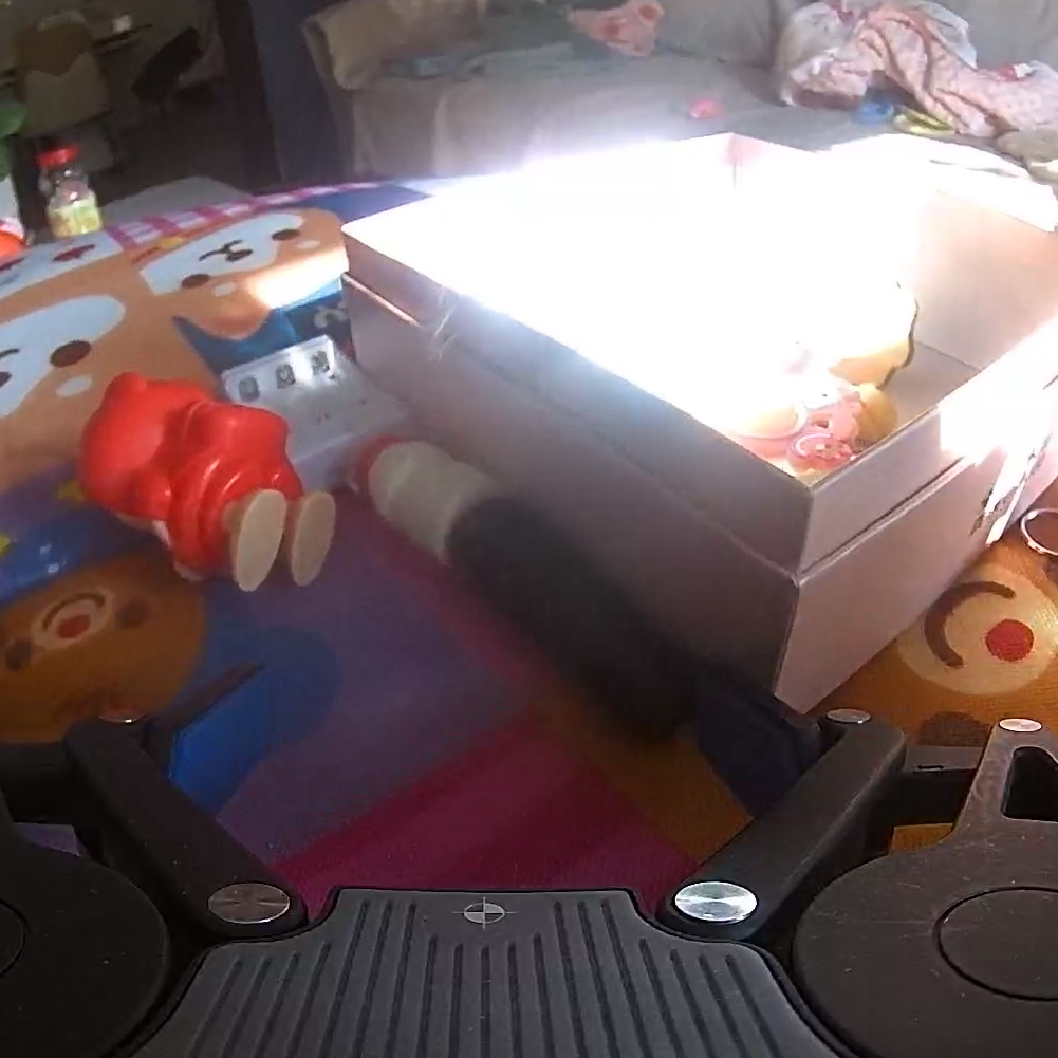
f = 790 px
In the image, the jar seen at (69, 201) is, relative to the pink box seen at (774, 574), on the left.
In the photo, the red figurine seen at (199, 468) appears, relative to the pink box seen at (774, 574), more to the left.
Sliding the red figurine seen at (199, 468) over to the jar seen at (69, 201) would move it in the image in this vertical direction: up.
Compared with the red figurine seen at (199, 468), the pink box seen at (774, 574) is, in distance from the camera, closer.
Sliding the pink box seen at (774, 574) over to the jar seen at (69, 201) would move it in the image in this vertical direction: up.
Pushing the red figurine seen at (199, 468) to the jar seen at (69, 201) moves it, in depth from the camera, farther
